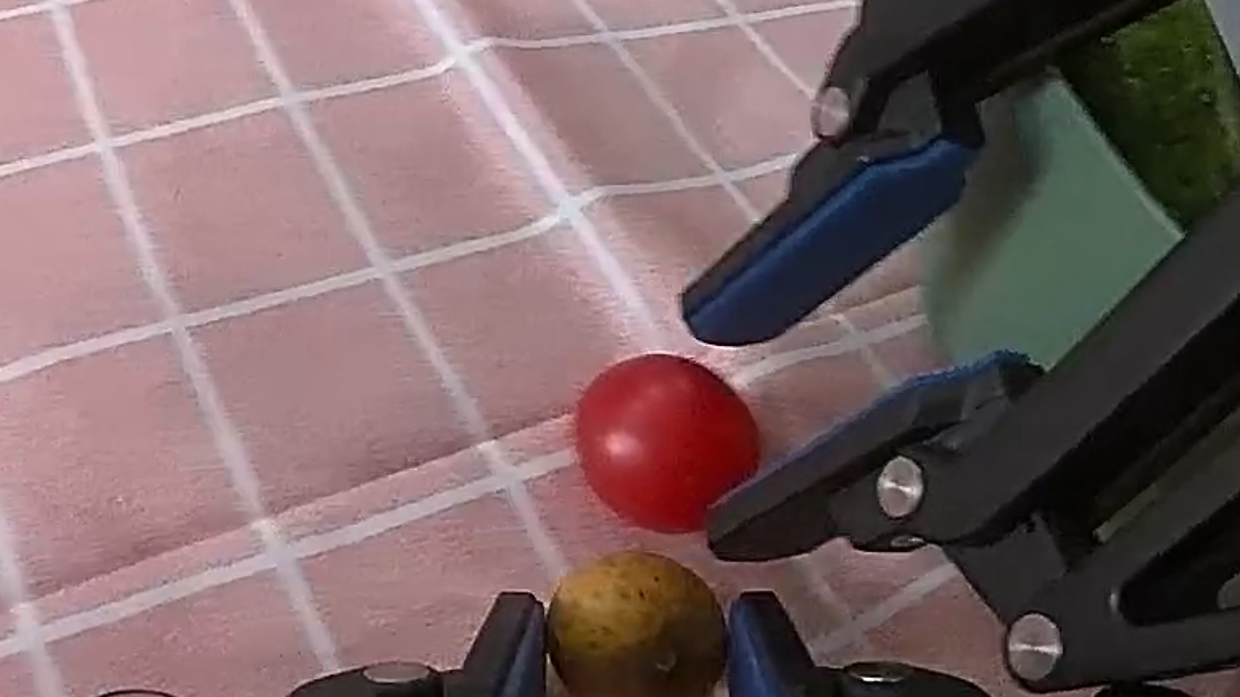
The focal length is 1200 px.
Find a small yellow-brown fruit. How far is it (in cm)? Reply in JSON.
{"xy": [638, 636], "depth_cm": 15.6}
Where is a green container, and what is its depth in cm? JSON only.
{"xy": [1033, 230], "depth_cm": 17.0}
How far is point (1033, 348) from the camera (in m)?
0.177
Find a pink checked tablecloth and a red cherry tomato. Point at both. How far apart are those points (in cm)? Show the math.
Pink checked tablecloth: at (2, 70), depth ≈ 22.0 cm
Red cherry tomato: at (665, 440), depth ≈ 18.5 cm
Offset in the image plane ≈ 15.5 cm
Depth offset = 22.0 − 18.5 = 3.5 cm
Total distance = √(offset in the image plane² + depth offset²) = √(15.5² + 3.5²) = 15.9 cm
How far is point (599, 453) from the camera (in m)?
0.187
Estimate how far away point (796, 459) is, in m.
0.157
